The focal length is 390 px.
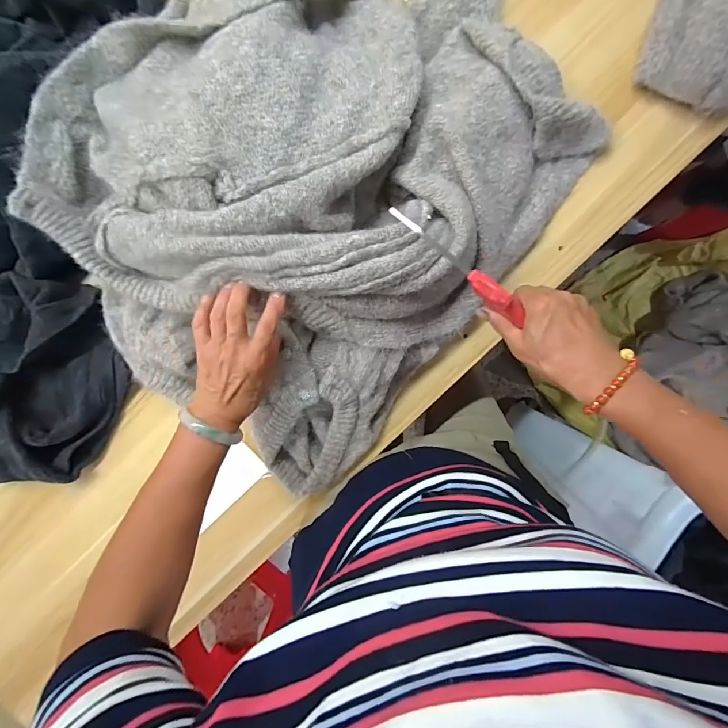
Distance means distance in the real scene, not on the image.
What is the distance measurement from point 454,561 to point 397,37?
0.528 m

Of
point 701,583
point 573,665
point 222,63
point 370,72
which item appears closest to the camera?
point 573,665

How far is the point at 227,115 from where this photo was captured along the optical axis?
373 mm

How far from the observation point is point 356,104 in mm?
398

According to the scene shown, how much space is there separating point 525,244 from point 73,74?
1.925 feet

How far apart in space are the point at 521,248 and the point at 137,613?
1.817ft

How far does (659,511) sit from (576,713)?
0.464 m

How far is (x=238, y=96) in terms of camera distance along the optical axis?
1.228ft

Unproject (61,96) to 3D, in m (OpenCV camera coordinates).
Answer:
(-0.352, -0.313, 0.429)

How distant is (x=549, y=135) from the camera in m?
0.455

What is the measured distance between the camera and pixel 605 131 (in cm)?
46.2

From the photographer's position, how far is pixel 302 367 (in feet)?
1.582

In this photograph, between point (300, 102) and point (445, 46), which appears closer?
point (300, 102)

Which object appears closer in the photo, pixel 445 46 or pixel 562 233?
pixel 445 46

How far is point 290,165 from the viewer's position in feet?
1.300

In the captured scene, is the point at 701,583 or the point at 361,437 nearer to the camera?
the point at 361,437

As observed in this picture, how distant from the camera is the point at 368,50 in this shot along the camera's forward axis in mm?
422

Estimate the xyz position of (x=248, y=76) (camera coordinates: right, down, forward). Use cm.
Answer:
(-11.9, -29.9, 37.5)

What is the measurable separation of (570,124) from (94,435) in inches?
29.65

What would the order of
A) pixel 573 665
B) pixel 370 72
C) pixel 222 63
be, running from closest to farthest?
pixel 573 665 < pixel 222 63 < pixel 370 72

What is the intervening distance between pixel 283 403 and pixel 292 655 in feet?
0.955

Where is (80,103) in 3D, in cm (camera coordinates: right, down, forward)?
(-33.9, -31.3, 44.1)

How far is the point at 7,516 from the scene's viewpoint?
623 mm
